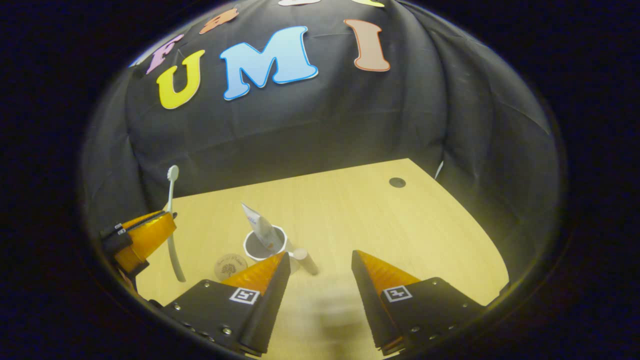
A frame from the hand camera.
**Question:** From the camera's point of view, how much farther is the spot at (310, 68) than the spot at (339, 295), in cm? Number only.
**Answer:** 17.9

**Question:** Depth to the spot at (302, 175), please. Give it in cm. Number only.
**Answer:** 55.3

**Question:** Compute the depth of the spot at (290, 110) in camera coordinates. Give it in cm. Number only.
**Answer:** 46.9

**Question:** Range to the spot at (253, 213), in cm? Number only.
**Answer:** 21.1

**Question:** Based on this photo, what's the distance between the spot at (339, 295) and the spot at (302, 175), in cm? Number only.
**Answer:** 43.6

